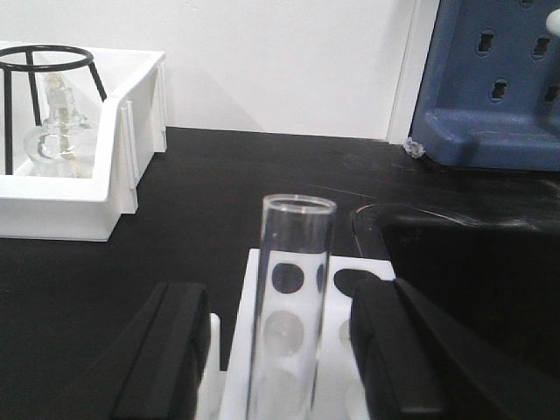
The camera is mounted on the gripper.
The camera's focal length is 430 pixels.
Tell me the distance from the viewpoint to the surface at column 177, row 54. 55.4cm
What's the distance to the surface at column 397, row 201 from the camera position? 45.5cm
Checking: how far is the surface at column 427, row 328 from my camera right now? 8.5cm
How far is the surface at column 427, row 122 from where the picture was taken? 54.2cm
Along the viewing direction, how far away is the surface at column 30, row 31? 54.0cm
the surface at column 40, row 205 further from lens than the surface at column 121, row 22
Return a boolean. false
